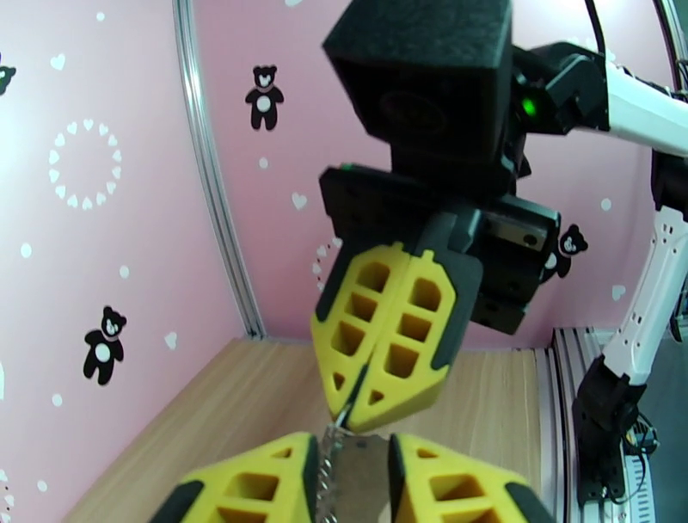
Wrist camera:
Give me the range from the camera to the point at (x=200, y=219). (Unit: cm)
~80.0 cm
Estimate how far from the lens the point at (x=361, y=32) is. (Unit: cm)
~6.7 cm
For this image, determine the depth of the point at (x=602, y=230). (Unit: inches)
~21.6 in
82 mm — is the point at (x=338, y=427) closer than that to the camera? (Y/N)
N
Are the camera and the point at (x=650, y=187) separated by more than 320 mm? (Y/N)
Y
